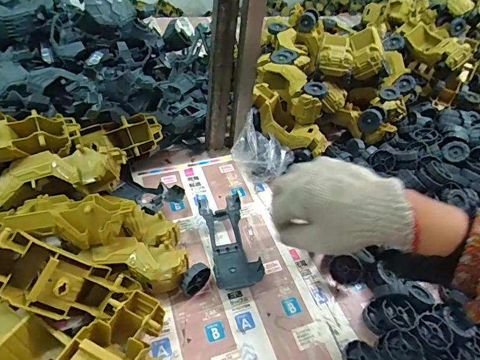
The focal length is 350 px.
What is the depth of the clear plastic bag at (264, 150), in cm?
54.6
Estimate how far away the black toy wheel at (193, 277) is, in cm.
40.6
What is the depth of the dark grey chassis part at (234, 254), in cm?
44.8
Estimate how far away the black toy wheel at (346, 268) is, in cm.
42.9
